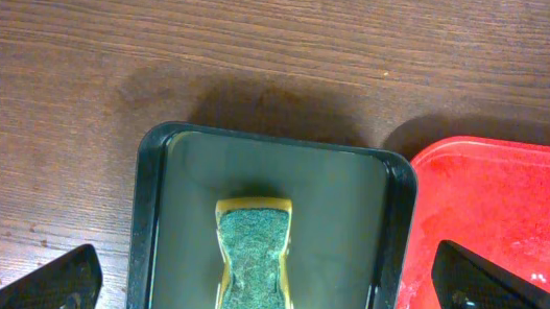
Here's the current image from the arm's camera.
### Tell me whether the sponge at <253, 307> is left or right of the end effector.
Left for the sponge at <253, 307>.

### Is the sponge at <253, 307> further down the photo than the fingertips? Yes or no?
Yes.

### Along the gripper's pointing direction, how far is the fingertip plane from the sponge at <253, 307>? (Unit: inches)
It's 3.8 in.

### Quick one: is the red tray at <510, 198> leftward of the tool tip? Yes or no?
no

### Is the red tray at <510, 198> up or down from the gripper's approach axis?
You'd move down.

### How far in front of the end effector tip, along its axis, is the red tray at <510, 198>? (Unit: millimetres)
147 mm in the pointing direction.

